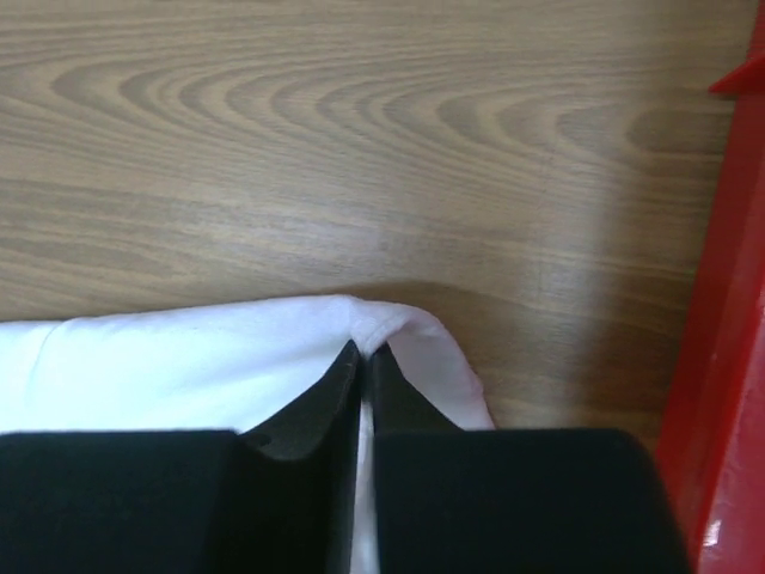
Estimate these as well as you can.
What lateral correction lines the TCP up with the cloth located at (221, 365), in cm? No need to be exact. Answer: I'd say 6 cm to the left.
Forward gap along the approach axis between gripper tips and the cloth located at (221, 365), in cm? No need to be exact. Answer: 2 cm along the approach axis.
